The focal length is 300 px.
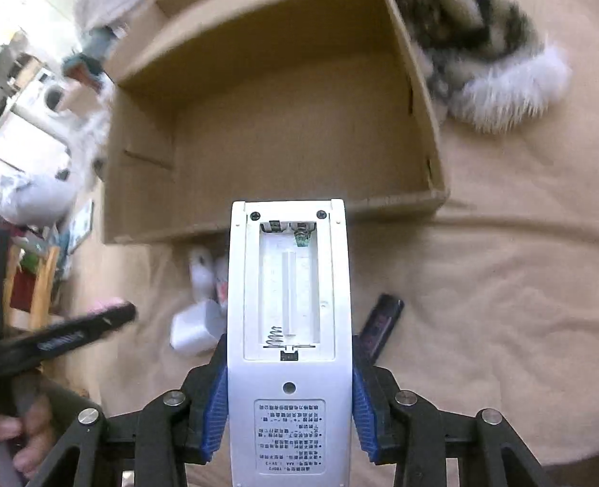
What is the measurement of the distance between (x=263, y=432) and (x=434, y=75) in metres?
0.28

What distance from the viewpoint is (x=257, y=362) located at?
0.309ft

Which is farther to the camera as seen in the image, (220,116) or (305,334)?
(220,116)

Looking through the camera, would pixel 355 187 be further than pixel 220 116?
No

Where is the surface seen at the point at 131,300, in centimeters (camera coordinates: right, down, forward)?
(-19.0, 6.1, 29.0)

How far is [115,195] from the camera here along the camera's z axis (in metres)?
0.23

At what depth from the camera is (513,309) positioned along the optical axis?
0.528 feet

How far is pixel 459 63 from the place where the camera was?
21.5cm

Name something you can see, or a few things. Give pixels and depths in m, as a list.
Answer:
- cardboard box [274, 152]: 0.268 m
- white remote [289, 344]: 0.101 m

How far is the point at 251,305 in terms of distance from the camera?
0.338ft

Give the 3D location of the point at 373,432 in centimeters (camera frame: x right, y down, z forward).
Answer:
(2.1, 5.0, 6.6)

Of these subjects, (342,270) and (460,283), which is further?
(460,283)

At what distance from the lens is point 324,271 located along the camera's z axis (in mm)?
107

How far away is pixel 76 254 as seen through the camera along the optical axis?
126.3 cm

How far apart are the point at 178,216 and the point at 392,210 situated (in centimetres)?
22.5

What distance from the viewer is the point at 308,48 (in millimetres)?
246

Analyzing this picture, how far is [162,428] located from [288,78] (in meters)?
0.30

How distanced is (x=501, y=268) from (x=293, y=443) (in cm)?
18.0
